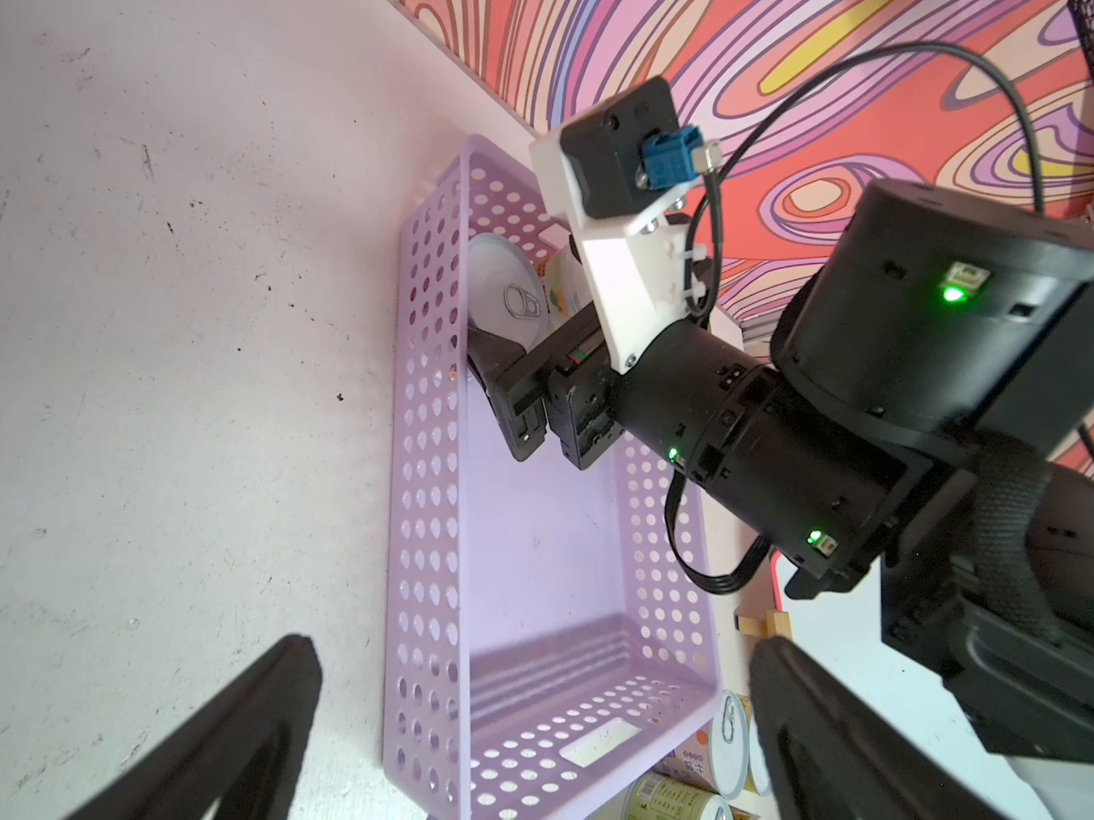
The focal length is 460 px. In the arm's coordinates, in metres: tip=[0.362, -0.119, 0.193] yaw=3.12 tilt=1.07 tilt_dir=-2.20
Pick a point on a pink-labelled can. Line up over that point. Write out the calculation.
Pink-labelled can: pixel (710, 758)
Spot straight below the gripper: (251, 613)
Gap right in the picture: about 0.338 m
Gap up in the picture: about -0.117 m
Picture right, in the arm's axes = (cos(yaw), sin(yaw)) = (cos(3.12), sin(3.12)) = (-1.000, 0.022)
Picture up, in the arm's axes = (-sin(yaw), cos(yaw)) = (-0.022, -1.000)
Move = gap right * picture right + gap up * picture up = 0.338 * (-1.000, 0.022) + (-0.117) * (-0.022, -1.000) = (-0.335, 0.124) m
Goal = tip + move = (0.362, -0.119) + (-0.335, 0.124) = (0.027, 0.005) m
Length of the move = sqrt((-0.335)^2 + 0.124^2) = 0.357 m
Already lined up (within 0.02 m)? 0.357 >= 0.02, so no
